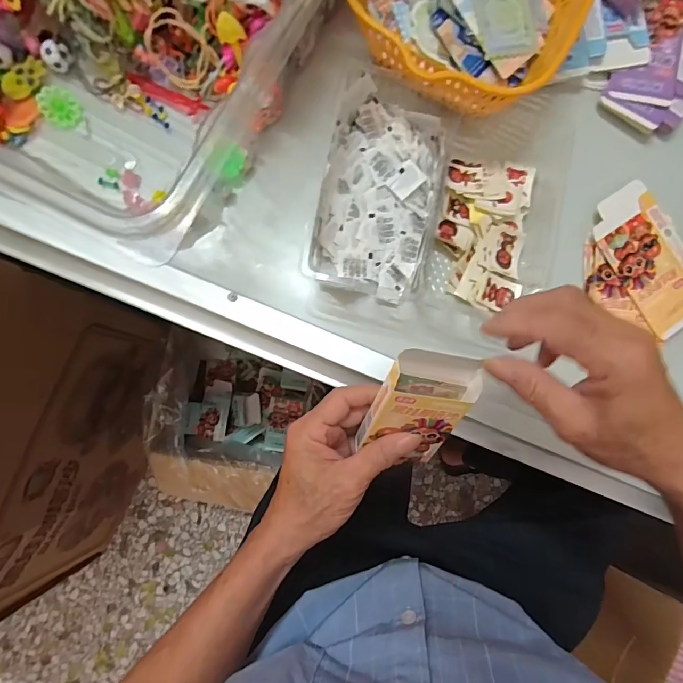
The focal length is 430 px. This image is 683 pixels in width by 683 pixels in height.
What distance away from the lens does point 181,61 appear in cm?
43.0

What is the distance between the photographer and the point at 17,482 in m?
0.59

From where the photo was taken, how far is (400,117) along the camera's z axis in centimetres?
40.9

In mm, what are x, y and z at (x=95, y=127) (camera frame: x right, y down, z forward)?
(-218, -189, 435)

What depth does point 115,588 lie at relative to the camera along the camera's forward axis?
101.5cm

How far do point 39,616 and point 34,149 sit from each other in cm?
106.5

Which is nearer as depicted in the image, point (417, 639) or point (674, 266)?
point (417, 639)

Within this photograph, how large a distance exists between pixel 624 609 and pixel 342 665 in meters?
0.58

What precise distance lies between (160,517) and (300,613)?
0.80 m

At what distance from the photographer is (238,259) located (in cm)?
42.4

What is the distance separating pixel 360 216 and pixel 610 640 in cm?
74.0

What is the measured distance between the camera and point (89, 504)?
819 millimetres

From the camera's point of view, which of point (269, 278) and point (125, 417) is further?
point (125, 417)

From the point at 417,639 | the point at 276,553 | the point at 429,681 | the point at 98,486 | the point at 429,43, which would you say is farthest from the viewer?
the point at 98,486

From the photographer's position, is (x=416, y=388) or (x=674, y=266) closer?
(x=416, y=388)

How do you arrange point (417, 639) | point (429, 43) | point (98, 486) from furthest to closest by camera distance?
point (98, 486)
point (429, 43)
point (417, 639)

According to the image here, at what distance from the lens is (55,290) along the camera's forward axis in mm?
527

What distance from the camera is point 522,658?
250 mm

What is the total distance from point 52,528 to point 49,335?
38.1 centimetres

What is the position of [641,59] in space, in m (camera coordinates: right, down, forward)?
(0.312, -0.287, 0.437)

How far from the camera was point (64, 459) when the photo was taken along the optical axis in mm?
680

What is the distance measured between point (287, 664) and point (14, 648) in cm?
112.3

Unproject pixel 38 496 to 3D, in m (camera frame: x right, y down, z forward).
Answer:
(-0.429, 0.229, 0.646)
